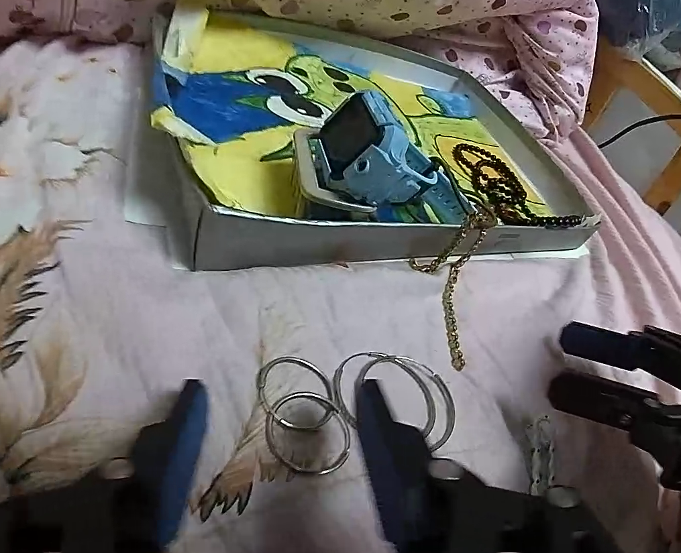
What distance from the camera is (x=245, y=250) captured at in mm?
159

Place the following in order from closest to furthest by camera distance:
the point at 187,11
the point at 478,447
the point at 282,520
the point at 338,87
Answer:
the point at 282,520 < the point at 478,447 < the point at 187,11 < the point at 338,87

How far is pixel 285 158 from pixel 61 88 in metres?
0.157

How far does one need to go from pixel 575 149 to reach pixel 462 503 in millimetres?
621

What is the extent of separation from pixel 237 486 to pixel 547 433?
0.153 metres

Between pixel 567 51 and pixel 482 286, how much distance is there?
40.4cm

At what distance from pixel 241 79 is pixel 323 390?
24.3cm

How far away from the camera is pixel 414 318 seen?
19.1 centimetres

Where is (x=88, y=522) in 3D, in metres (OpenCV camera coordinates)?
(-0.043, 0.044, 0.053)

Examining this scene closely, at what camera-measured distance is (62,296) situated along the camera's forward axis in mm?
122

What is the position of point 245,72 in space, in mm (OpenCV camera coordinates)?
(-70, -161, 289)

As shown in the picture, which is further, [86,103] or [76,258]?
[86,103]

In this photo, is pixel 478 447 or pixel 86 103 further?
pixel 86 103

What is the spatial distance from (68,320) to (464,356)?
170 mm

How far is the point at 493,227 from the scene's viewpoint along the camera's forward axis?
0.217 metres

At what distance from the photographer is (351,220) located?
18.6 cm

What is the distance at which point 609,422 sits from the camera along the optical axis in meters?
0.139

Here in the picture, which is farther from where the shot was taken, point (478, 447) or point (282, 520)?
point (478, 447)

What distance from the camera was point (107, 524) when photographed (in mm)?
54

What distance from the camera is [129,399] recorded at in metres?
0.113

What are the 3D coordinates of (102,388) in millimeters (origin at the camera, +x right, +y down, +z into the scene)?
(-74, 36, 111)

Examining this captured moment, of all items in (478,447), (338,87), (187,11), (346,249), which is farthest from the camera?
(338,87)

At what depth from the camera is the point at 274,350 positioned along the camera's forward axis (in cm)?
14.8
